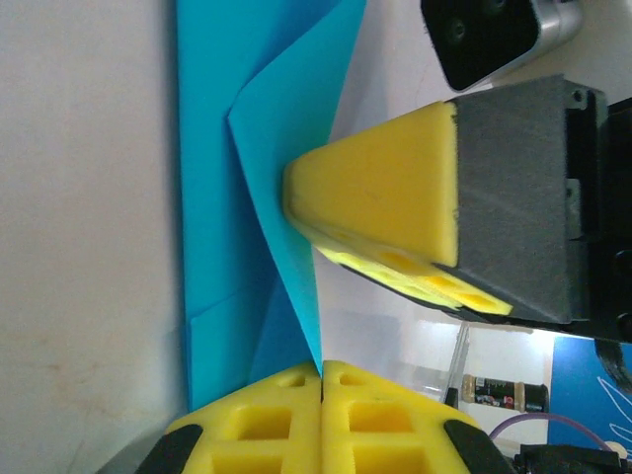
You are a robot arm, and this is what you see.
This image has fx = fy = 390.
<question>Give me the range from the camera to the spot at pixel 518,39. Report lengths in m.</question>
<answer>0.122 meters</answer>
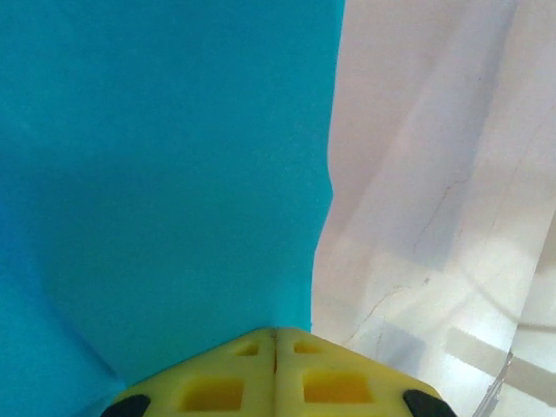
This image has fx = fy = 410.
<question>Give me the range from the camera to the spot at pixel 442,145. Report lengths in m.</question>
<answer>0.147 meters</answer>
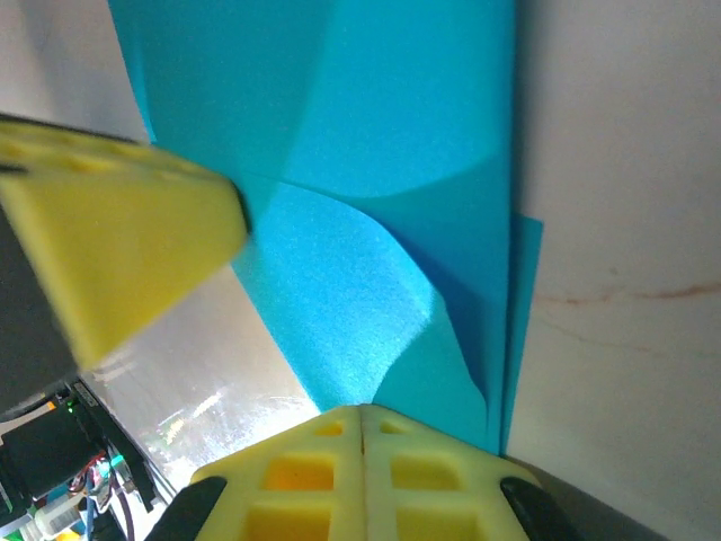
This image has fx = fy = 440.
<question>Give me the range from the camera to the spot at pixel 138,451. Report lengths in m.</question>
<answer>0.339 meters</answer>
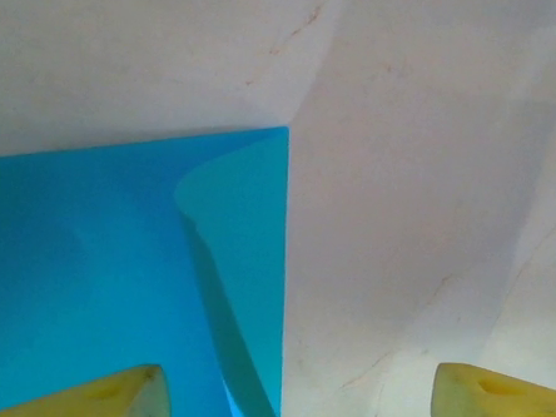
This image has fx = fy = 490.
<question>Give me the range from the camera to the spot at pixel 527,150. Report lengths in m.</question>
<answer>0.293 meters</answer>
